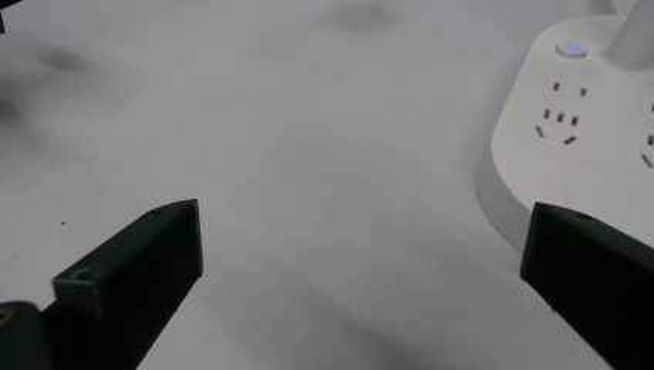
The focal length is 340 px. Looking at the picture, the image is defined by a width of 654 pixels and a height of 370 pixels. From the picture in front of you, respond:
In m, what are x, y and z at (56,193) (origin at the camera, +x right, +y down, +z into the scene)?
(-0.182, 0.006, 0.225)

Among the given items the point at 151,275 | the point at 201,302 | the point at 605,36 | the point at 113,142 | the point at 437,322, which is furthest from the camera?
the point at 113,142

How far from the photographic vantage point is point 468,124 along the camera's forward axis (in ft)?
0.691

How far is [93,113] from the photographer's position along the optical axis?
27.3 centimetres

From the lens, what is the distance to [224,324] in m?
0.158

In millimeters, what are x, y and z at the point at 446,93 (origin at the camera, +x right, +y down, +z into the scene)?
(83, -63, 230)

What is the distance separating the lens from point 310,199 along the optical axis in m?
0.194

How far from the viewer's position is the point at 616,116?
0.528ft

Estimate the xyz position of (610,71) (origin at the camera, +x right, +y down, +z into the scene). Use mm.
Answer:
(153, -61, 180)

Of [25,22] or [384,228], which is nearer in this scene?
[384,228]

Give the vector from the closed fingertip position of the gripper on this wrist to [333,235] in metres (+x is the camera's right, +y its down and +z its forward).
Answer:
(-0.005, 0.020, 0.066)

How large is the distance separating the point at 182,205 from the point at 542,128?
16.5 centimetres

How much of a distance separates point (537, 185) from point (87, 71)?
375 mm

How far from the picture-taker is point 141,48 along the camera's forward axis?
0.325 meters

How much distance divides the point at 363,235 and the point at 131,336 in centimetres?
12.5

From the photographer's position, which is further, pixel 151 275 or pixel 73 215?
pixel 73 215

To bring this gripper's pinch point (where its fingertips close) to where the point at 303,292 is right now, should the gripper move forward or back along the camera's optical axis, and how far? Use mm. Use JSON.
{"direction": "forward", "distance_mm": 50}

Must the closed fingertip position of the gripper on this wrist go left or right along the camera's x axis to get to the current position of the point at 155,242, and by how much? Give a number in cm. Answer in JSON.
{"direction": "left", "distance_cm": 4.6}

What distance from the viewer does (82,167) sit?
23.6cm

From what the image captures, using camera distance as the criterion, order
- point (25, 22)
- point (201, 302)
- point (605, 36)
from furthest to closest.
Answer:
point (25, 22), point (605, 36), point (201, 302)

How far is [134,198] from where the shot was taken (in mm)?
213

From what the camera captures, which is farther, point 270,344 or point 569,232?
point 270,344

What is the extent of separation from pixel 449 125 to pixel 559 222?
0.143m

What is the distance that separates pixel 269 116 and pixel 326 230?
0.340 feet

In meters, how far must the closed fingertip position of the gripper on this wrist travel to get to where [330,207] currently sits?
0.077

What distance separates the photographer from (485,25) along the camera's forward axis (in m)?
0.270

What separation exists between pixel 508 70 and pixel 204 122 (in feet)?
0.727
